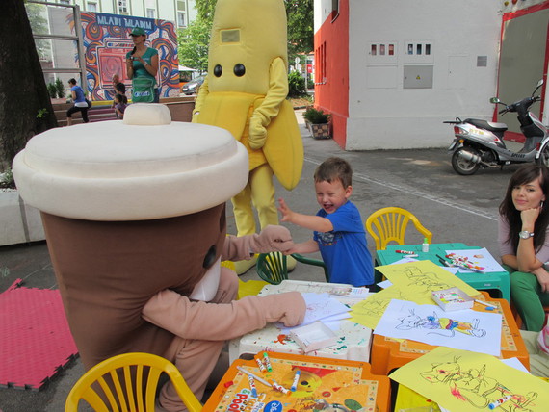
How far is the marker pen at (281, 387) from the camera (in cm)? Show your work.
Opposite edges: (272, 383), (289, 393)
Real size across the line of sight ~ 5.9 cm
Size in pixels = sqrt((289 - 272)**2 + (393 - 383)**2) = 20 px
Focal length ~ 470 px
Distance from the camera = focal length * real size / size in pixels = 470 * 5.9 / 20 = 138.7 cm
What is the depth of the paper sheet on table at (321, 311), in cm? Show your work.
Opposite edges: (305, 309), (350, 309)
Real size across the line of sight ~ 18.1 cm
Size in pixels = 350 - 305 = 45 px
Distance from the camera = focal length * real size / size in pixels = 470 * 18.1 / 45 = 189.0 cm
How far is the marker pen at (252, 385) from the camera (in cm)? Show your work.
Opposite edges: (250, 375), (254, 397)
Real size across the line of sight ~ 6.9 cm
Size in pixels = sqrt((254 - 250)**2 + (397 - 375)**2) = 22 px
Distance from the camera = focal length * real size / size in pixels = 470 * 6.9 / 22 = 147.4 cm
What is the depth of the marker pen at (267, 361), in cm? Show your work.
Opposite edges: (264, 352), (270, 372)
Real size across the line of sight ~ 6.7 cm
Size in pixels = sqrt((270 - 264)**2 + (372 - 352)**2) = 21 px
Distance from the camera = focal length * real size / size in pixels = 470 * 6.7 / 21 = 150.0 cm
